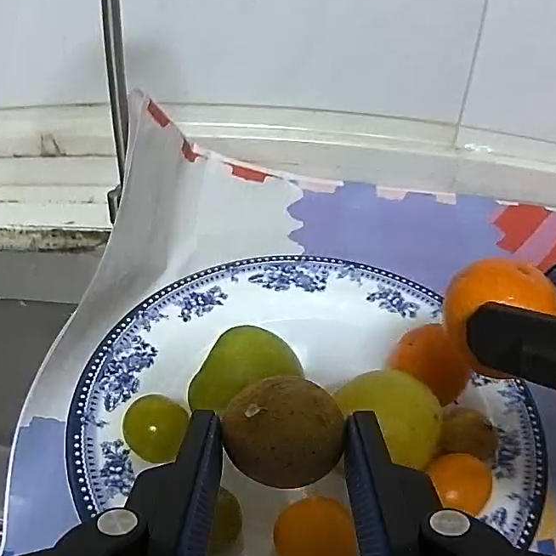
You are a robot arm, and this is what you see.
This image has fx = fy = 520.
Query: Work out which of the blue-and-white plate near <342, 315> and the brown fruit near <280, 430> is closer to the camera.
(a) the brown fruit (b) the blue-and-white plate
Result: a
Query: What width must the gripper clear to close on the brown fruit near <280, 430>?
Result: 2.8 centimeters.
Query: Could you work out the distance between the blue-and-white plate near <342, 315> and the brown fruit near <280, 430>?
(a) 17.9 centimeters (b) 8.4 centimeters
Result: a
